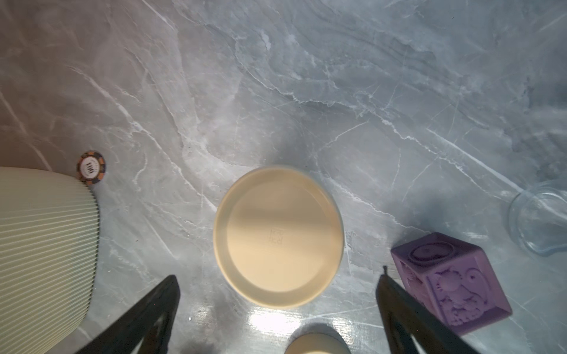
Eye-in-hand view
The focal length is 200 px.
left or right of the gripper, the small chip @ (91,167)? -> Left.
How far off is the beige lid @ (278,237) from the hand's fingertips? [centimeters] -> 3.0 cm.
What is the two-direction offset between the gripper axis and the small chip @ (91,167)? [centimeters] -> Left 24.8 cm / down 2.4 cm.
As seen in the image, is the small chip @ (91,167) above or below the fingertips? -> Above.
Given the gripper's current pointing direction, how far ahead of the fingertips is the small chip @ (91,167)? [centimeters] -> 17.3 cm.
